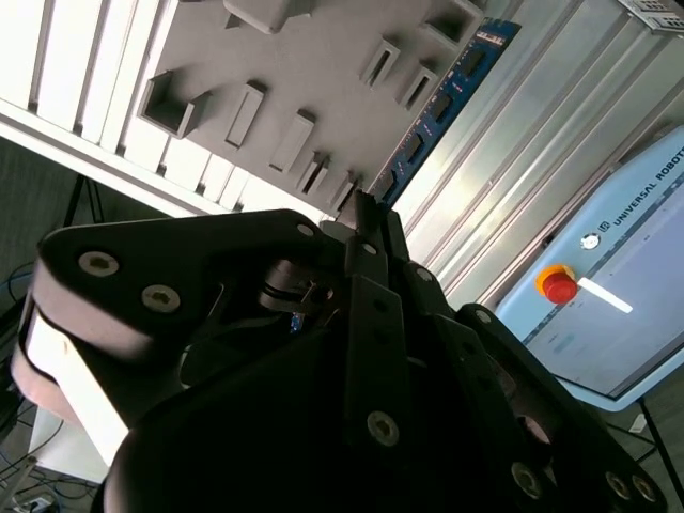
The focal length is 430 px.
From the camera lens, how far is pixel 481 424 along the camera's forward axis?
7.6cm

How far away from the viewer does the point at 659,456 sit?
1718mm

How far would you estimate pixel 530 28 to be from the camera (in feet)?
1.075

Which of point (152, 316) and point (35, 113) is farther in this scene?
point (35, 113)

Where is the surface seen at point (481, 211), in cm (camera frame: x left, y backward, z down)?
(-13.7, -41.2, -4.1)

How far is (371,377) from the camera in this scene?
0.076m

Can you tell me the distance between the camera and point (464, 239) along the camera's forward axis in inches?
16.90

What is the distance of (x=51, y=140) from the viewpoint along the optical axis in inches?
15.33

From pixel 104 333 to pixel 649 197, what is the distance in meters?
0.426

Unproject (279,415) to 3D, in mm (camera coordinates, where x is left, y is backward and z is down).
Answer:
(10, -68, 26)

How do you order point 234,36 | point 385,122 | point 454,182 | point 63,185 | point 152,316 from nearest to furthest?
1. point 152,316
2. point 234,36
3. point 385,122
4. point 454,182
5. point 63,185

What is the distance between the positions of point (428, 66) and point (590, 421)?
0.306m

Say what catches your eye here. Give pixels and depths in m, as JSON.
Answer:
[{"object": "holder plate", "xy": [267, 64], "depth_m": 0.343}]

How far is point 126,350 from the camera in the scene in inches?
2.79

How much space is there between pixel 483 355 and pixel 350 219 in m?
0.072

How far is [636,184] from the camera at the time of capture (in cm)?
35.5

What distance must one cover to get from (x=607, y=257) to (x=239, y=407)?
16.80 inches

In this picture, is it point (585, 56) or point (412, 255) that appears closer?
point (585, 56)
